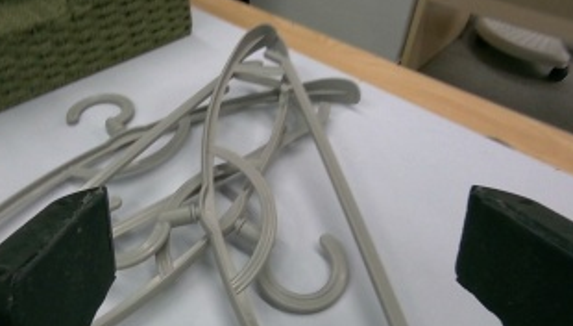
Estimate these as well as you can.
Operator: Depth order question: does pixel <85, 219> come after pixel <416, 15> going away from the camera? (Y/N)
Robot: N
Operator: How far is pixel <235, 282> away from pixel <204, 286>? [inches] Digits only.
Robot: 0.9
Operator: How far does the camera sit from pixel <204, 286>? [inches] Digits only.
Robot: 10.1
Operator: Please give distance of pixel <85, 219> from pixel <233, 182>. [inches] Digits only.
Robot: 9.8
Operator: farther from camera: pixel <36, 21> or pixel <235, 282>?
Robot: pixel <36, 21>
Operator: camera to pixel <451, 75> distance pls
[inches] Digits only.
Robot: 65.4
Operator: what depth is pixel <233, 182> at
[inches] Digits only.
Robot: 12.8
